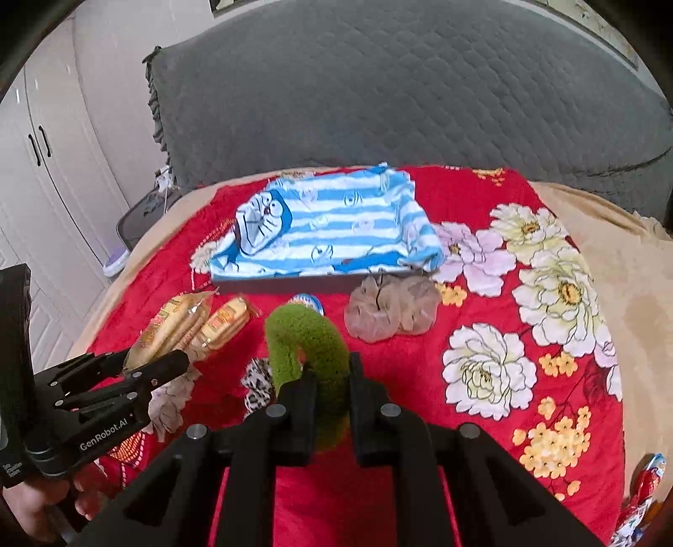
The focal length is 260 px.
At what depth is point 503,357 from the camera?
0.23 meters

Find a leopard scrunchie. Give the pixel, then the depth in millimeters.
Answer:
(257, 381), 225 millimeters

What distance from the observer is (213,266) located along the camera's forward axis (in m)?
0.36

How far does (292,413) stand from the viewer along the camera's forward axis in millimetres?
76

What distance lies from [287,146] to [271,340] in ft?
2.28

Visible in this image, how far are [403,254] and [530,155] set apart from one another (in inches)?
22.76

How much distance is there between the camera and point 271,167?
2.273 feet

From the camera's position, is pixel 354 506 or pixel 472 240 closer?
pixel 354 506

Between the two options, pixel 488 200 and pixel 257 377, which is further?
pixel 488 200

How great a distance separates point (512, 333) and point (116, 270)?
4.906 feet

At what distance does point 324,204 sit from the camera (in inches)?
18.81

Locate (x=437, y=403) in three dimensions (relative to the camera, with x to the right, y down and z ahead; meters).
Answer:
(0.097, 0.104, 0.216)

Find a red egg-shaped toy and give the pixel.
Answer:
(306, 301)

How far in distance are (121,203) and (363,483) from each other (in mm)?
1842

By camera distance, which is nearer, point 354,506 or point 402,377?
point 354,506

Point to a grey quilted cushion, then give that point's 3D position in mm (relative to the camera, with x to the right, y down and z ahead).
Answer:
[400,97], at (164, -496, 500)

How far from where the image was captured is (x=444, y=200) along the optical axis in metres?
0.43

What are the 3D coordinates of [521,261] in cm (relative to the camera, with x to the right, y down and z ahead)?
(26.7, -4.7, 29.9)

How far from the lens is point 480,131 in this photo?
0.50 m

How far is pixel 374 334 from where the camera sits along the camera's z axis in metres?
0.26

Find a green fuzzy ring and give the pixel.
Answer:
(307, 337)
